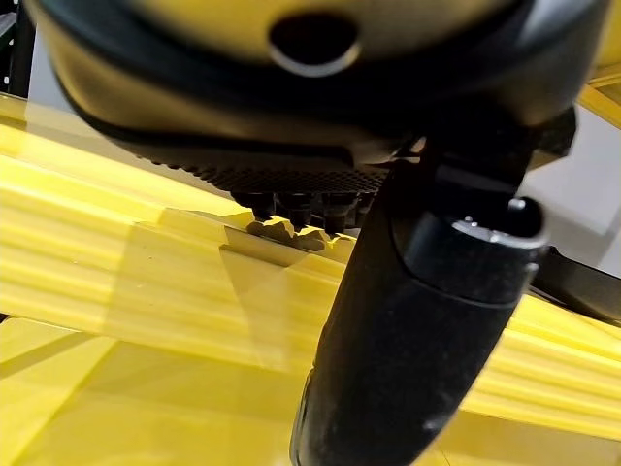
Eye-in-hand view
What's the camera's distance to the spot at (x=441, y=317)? 6.3 centimetres.
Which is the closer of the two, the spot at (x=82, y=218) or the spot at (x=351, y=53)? The spot at (x=351, y=53).
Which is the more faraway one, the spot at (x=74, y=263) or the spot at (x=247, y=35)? The spot at (x=74, y=263).
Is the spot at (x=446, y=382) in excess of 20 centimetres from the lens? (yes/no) No.
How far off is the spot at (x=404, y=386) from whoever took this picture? 6.8 centimetres.
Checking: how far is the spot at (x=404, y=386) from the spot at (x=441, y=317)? 1.9 centimetres.
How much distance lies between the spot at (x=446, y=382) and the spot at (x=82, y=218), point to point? 11.9 centimetres.
